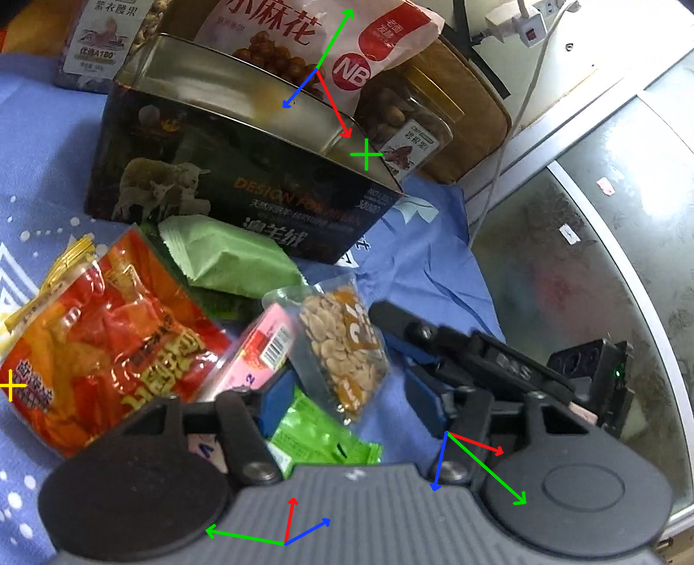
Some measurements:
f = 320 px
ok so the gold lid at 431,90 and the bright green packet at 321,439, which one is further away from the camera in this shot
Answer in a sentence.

The gold lid is more distant.

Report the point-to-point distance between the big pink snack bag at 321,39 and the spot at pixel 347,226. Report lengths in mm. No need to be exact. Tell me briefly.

Roughly 204 mm.

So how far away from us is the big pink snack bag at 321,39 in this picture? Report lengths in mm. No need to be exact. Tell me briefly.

About 242 mm.

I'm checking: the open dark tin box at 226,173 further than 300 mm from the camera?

no

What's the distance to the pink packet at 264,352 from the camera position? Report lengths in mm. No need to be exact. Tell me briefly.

Somewhere near 154 mm.

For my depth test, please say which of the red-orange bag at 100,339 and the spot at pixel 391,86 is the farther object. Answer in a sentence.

The spot at pixel 391,86 is the farther one.

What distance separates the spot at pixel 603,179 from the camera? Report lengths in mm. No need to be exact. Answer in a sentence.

I'd estimate 419 mm.

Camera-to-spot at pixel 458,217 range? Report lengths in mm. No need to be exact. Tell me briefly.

About 553 mm.

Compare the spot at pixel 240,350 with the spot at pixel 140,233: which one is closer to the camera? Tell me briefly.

The spot at pixel 140,233, I think.

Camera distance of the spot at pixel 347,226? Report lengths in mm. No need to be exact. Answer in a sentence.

The spot at pixel 347,226 sits about 235 mm away.

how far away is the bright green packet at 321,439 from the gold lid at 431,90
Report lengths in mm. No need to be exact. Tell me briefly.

Close to 374 mm.

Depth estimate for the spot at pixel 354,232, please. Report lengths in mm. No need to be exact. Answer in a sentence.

It's 246 mm away.

